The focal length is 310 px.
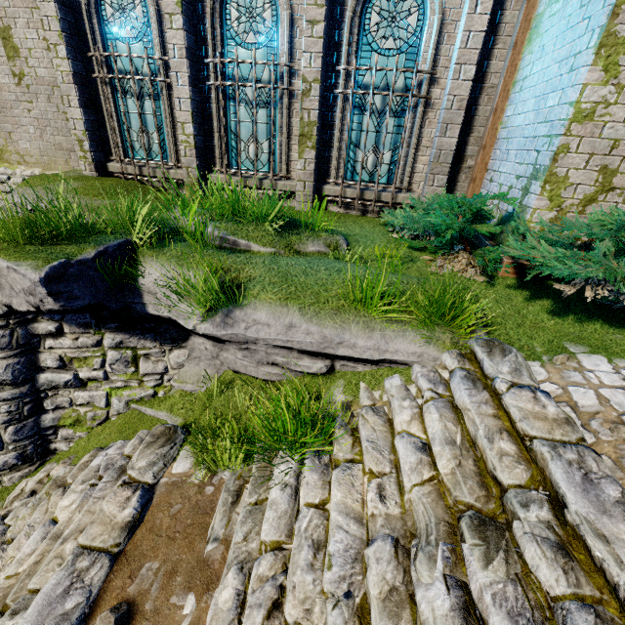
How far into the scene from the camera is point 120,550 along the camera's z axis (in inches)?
131

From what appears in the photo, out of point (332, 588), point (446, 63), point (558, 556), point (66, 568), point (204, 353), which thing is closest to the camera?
point (558, 556)

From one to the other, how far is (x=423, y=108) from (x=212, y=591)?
28.3ft

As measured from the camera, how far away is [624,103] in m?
3.93

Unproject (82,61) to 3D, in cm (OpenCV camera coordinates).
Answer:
(-561, -613, 762)

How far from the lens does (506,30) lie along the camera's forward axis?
5.97m

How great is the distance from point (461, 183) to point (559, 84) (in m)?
2.86

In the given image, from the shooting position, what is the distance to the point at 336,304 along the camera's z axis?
4074 mm

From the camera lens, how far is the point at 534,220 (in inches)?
186

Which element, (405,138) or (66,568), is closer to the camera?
(66,568)

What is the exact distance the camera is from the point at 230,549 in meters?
3.12

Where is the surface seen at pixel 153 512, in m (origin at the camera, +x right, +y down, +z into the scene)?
(-1.86, 2.35, 3.67)

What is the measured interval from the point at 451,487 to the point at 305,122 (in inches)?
287

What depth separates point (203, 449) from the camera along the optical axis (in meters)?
4.18

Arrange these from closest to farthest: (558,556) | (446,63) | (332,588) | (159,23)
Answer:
(558,556)
(332,588)
(446,63)
(159,23)

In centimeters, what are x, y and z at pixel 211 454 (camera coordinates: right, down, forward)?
(-131, 183, 404)

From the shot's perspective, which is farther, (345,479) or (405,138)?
(405,138)

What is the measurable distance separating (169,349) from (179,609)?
347 cm

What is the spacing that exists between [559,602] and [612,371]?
245 cm

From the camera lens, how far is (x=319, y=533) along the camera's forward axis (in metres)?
2.92

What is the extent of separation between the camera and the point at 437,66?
253 inches

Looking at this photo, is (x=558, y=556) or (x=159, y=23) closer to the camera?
(x=558, y=556)

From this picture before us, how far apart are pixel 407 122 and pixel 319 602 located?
8.25m
